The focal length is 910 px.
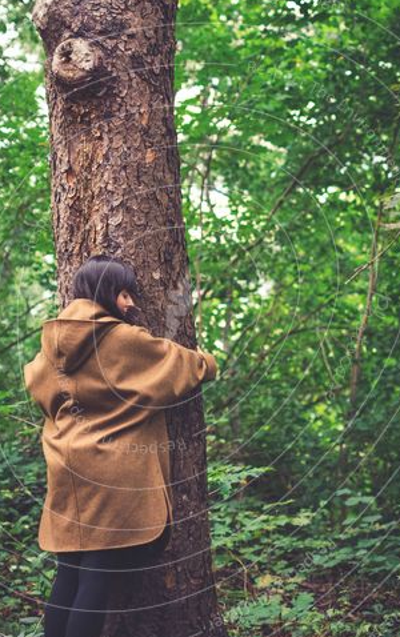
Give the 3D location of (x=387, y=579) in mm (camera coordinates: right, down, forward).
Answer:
(1047, 1458, 5095)

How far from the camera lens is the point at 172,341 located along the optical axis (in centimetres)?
389

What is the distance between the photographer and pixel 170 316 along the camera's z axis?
4016 mm

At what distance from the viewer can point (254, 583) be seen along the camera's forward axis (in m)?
5.10

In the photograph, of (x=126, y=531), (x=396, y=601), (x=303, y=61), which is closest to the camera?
(x=126, y=531)

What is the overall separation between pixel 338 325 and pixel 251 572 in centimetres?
252

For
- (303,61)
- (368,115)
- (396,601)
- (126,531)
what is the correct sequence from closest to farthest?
1. (126,531)
2. (396,601)
3. (368,115)
4. (303,61)

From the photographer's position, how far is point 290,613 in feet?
14.6

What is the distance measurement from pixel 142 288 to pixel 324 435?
3247 millimetres

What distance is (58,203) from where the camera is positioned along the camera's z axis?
164 inches

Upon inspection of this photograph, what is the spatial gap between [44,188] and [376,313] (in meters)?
3.01

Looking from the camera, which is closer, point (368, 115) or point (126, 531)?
point (126, 531)

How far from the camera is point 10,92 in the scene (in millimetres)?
7553

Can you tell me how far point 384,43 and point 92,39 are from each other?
10.6 feet

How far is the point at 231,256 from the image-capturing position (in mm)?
7835

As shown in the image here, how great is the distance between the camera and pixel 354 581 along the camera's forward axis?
17.3 ft

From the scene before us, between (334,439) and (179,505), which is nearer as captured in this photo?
(179,505)

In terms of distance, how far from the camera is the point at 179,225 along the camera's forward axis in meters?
4.12

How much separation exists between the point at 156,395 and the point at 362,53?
394cm

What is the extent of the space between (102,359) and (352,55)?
3.95 meters

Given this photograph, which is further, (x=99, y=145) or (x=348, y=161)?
(x=348, y=161)

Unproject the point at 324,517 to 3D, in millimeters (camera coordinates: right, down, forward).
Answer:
(852, 1364, 6235)

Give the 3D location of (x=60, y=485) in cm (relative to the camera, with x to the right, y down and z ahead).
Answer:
(-61, 73, 395)
